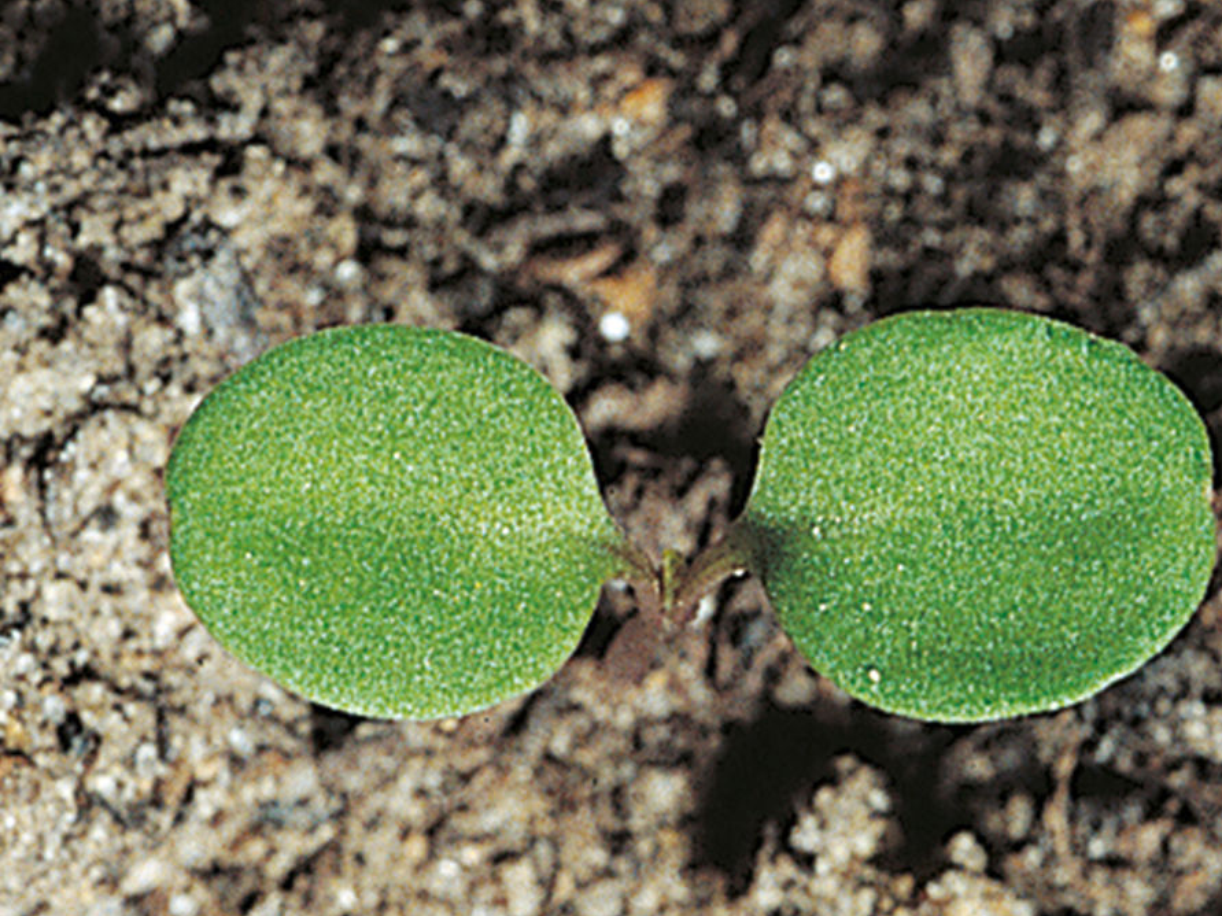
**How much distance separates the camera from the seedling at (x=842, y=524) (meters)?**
approximately 0.038 m

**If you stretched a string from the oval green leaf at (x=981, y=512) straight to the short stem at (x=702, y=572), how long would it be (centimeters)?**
approximately 0.5 cm

